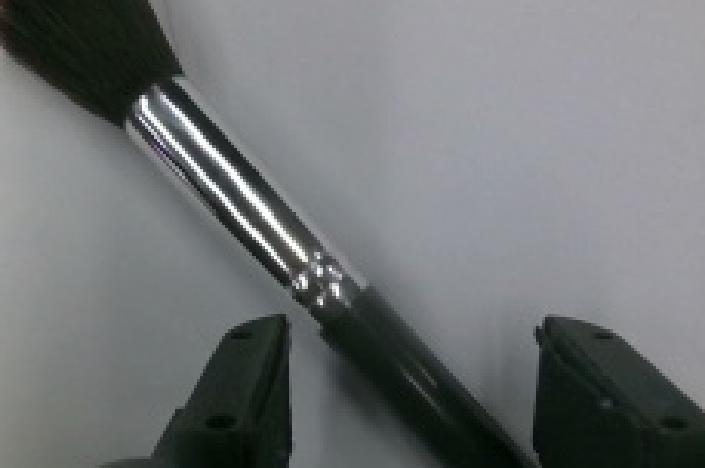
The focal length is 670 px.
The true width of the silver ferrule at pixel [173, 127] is 1.0 centimetres.
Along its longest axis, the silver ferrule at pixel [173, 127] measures 4.7 centimetres.
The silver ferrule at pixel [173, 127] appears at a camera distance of 10.8 centimetres.
